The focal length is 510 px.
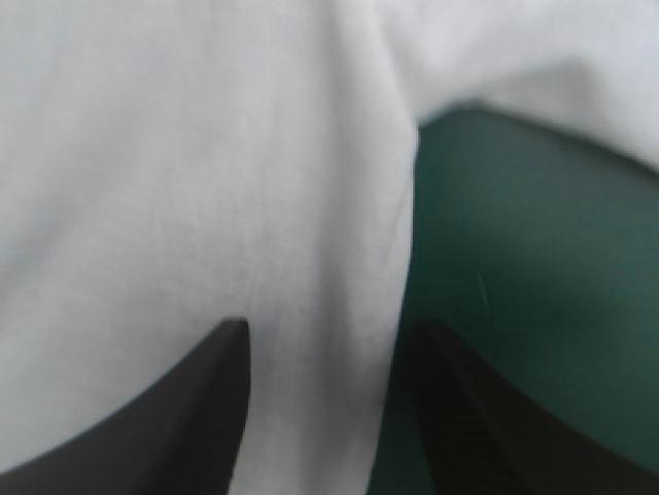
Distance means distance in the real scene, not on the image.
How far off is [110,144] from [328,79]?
2.19 inches

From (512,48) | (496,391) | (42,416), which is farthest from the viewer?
(42,416)

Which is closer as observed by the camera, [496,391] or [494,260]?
[496,391]

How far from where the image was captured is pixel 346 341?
127 millimetres

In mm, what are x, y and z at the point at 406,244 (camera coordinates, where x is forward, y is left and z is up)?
(121, -19, -5)

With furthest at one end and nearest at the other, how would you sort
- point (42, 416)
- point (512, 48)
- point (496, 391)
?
1. point (42, 416)
2. point (512, 48)
3. point (496, 391)

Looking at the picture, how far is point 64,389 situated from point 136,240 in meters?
0.05

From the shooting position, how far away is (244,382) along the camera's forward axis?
11.4cm

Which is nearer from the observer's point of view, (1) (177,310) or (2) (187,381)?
(2) (187,381)

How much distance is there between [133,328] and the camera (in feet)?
0.44

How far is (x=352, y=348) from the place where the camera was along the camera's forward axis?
0.416 feet

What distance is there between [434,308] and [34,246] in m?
0.10

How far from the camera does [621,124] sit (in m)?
0.11

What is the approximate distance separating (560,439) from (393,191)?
0.06 meters

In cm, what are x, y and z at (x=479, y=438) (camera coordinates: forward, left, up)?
(8.0, -2.3, -3.3)

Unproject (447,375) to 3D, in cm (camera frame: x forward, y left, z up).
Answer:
(9.7, -2.3, -2.9)

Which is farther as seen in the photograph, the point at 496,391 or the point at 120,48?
the point at 120,48

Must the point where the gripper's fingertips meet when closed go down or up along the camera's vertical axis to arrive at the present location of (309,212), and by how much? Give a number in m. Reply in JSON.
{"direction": "up", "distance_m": 0.035}

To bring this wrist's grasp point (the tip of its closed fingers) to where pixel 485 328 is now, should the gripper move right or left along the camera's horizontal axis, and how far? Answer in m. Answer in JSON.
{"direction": "right", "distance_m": 0.036}

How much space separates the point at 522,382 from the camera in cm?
12.3

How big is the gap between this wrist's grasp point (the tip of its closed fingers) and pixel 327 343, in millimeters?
6

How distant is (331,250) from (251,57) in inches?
1.92

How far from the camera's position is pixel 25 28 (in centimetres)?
12.3

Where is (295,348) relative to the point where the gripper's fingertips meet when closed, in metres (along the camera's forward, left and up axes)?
(0.006, 0.010, 0.001)

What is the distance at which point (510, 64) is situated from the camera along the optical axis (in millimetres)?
112

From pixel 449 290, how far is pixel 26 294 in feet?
0.35

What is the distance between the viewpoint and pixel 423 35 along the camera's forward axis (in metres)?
0.11
